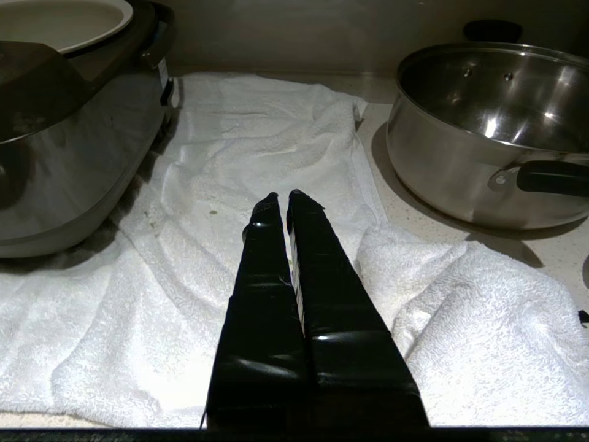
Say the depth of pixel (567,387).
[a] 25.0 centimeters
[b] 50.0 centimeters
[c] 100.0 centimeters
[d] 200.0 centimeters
a
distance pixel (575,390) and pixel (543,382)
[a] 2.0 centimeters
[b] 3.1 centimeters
a
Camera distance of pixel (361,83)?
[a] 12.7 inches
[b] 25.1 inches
b
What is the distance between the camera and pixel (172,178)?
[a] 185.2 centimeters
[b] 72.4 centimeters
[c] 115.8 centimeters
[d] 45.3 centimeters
d
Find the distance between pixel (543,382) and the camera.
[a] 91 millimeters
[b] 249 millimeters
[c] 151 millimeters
b
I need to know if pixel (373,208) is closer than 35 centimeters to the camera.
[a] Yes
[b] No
b
